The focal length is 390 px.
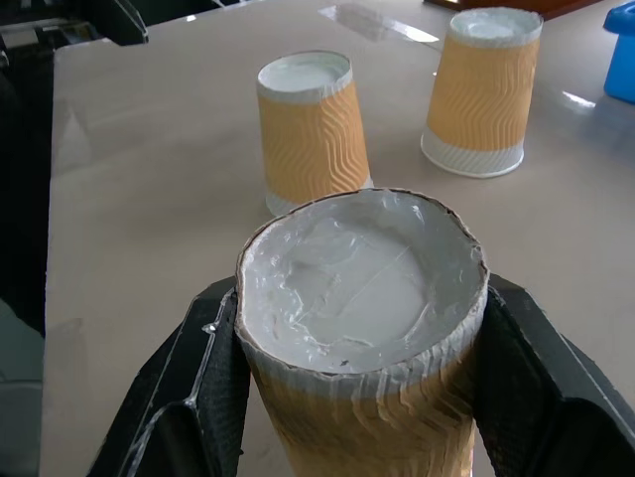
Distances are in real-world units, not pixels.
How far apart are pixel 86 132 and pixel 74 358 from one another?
0.26 metres

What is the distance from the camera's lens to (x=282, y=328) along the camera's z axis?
0.08m

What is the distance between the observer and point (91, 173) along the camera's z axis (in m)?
0.33

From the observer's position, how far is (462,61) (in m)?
0.23

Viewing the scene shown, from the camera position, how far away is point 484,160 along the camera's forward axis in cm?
26.2

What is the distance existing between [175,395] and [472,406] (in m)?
0.06

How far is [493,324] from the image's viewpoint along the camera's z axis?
7.2cm

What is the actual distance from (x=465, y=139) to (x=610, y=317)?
0.14m

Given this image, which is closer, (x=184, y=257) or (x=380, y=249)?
(x=380, y=249)

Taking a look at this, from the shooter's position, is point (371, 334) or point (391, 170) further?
point (391, 170)

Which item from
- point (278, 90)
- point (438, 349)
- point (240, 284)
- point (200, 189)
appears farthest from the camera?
point (200, 189)

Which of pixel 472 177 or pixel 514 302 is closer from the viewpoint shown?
pixel 514 302

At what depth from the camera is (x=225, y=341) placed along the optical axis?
0.248ft

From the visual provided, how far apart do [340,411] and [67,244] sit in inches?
10.38

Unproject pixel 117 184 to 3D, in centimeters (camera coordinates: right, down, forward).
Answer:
(-15.1, -4.4, 31.1)

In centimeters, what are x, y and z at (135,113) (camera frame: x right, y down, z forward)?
(-17.4, -12.7, 39.5)

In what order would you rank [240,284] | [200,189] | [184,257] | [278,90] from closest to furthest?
[240,284]
[278,90]
[184,257]
[200,189]

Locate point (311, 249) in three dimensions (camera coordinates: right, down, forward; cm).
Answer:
(0.1, 0.3, 9.7)

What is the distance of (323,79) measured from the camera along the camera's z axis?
8.43 inches

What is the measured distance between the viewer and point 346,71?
215 millimetres

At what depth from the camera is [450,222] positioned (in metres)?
0.09

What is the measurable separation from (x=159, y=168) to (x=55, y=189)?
8.6 centimetres

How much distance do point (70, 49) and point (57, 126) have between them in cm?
25.7
